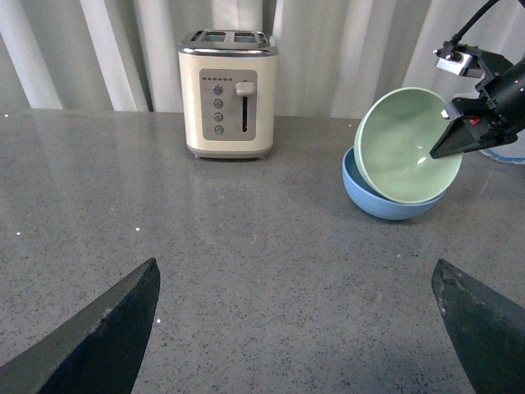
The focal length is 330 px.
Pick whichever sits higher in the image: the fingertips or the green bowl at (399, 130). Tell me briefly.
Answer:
In the image, the green bowl at (399, 130) appears higher than the fingertips.
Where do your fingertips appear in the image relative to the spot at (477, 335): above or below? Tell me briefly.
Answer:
The fingertips appear above the spot at (477, 335) in the image.
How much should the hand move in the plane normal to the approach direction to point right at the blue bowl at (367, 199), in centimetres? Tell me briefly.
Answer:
It's 12.4 cm to the right and 13.5 cm down.
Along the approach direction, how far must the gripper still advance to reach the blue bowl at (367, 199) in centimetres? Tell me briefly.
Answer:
Around 28.3 cm to go.
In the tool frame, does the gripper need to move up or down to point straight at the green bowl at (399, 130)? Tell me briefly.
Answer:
It's down.
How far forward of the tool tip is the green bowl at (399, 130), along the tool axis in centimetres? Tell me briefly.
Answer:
Around 35.4 cm to go.
